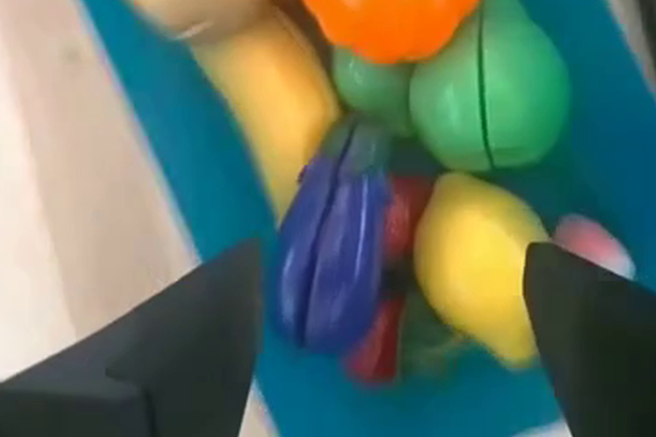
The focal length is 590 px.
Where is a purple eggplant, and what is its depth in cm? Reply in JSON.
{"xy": [336, 240], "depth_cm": 16.8}
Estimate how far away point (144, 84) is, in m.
0.172
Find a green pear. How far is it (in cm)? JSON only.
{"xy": [493, 89], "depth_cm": 16.6}
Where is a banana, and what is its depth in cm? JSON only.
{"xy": [274, 89], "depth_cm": 18.6}
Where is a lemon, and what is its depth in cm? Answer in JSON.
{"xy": [484, 269], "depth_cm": 16.6}
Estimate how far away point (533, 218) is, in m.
0.174
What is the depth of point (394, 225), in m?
0.181
